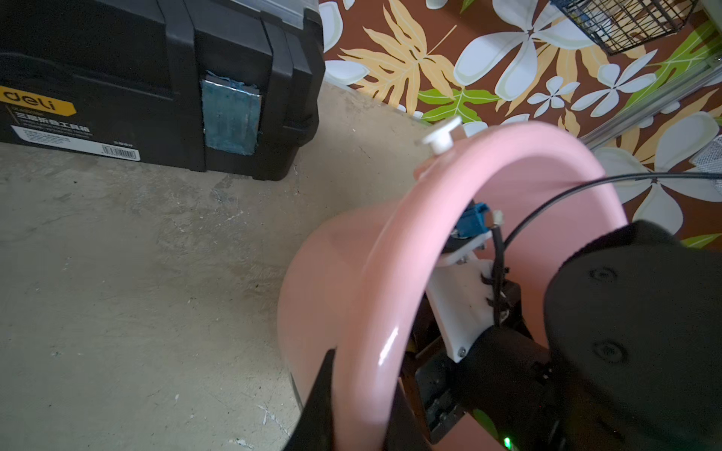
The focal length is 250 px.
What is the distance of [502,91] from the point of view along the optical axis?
569 millimetres

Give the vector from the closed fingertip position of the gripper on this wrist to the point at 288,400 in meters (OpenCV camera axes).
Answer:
(-0.070, 0.117, 0.159)

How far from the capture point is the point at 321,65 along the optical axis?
22.6 centimetres

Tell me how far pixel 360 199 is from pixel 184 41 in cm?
27.4

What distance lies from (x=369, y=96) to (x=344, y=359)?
0.591 m

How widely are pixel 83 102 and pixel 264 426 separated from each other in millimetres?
306

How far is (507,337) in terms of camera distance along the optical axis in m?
0.152

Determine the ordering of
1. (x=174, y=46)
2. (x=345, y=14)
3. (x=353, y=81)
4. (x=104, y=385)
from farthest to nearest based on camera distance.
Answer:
1. (x=353, y=81)
2. (x=345, y=14)
3. (x=104, y=385)
4. (x=174, y=46)

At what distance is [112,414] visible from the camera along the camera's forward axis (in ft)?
0.656

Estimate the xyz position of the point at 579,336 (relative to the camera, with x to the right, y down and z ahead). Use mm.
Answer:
(66, 32, 75)

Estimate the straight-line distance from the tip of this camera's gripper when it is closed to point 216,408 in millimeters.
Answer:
214

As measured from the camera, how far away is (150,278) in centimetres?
24.6

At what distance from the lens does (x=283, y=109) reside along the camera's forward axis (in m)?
0.234

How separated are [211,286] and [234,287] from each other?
2.2cm

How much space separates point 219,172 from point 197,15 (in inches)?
6.84

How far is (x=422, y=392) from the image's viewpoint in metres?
0.154

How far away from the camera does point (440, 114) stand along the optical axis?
2.028 feet

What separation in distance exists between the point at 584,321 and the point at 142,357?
0.306 m

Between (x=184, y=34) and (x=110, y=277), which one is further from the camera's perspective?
(x=110, y=277)

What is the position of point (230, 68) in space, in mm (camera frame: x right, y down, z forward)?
(-104, -116, 204)

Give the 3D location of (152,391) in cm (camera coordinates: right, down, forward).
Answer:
(-17.6, 13.5, 21.5)

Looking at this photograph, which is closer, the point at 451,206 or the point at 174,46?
the point at 451,206

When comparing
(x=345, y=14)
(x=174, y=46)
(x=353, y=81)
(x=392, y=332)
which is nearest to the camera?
(x=392, y=332)

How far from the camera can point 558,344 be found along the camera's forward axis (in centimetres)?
7.7

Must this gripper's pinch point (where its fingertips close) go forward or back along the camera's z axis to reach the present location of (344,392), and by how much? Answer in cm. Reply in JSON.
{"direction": "back", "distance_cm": 3.5}

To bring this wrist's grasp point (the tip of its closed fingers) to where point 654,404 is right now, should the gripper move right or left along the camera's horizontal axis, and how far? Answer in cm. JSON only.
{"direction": "right", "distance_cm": 6.9}

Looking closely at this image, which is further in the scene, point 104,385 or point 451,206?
point 104,385
